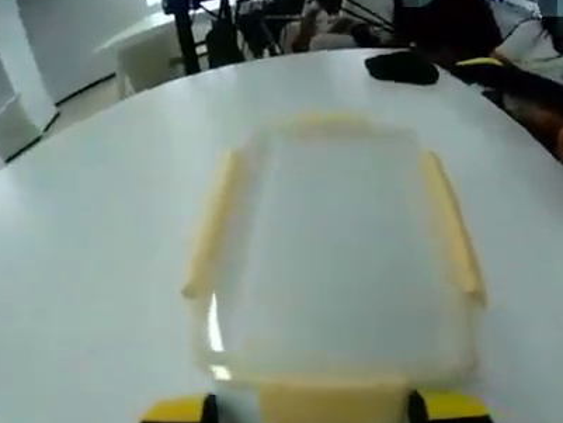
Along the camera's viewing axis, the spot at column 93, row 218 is 21.3 cm out.
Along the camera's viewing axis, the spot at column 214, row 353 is 12.8 cm out.
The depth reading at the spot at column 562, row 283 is 12.3 cm.
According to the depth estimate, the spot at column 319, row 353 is 12.2 cm from the camera.
